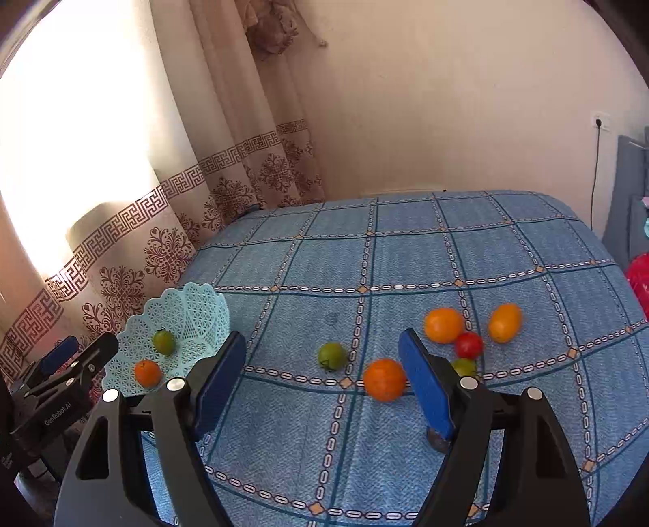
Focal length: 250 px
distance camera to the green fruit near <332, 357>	23.3 centimetres
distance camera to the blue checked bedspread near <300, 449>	18.2 centimetres
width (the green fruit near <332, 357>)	2.9 centimetres
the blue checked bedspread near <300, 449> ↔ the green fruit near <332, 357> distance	9.7 centimetres
